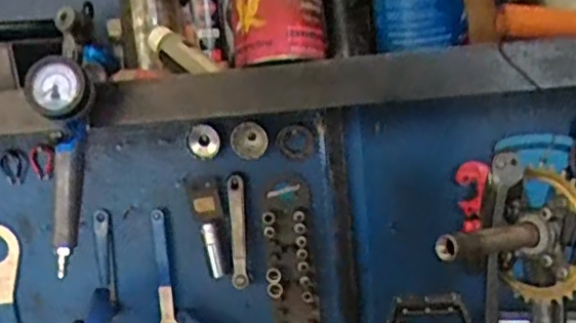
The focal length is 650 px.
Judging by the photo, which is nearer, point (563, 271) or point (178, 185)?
point (563, 271)

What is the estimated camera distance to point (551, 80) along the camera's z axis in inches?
26.13

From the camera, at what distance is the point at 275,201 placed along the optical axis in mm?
913

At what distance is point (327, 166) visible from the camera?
3.061 feet

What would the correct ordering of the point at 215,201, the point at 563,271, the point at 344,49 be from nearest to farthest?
the point at 563,271, the point at 344,49, the point at 215,201

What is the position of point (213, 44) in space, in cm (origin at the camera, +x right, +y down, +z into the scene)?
(-9.4, -14.8, 82.8)

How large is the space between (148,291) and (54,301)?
151mm

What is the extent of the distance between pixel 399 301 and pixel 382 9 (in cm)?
32.2

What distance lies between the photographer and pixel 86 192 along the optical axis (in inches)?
37.58

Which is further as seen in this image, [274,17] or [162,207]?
[162,207]

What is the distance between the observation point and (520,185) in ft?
2.111

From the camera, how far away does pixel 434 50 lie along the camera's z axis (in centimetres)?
68.1

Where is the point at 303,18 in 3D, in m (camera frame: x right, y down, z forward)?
(0.017, -0.149, 0.685)

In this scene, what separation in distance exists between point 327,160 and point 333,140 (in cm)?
2.9

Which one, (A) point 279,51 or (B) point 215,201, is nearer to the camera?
(A) point 279,51

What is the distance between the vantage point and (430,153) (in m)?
0.931

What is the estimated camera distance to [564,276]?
2.064 feet

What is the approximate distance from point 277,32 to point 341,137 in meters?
0.290

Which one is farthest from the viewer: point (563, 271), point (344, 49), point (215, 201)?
point (215, 201)

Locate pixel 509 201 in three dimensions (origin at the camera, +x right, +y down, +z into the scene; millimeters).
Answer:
(229, 41, 673)

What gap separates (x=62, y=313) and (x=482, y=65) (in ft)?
2.330

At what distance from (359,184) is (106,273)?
40.0 centimetres

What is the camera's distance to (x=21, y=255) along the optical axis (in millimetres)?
976
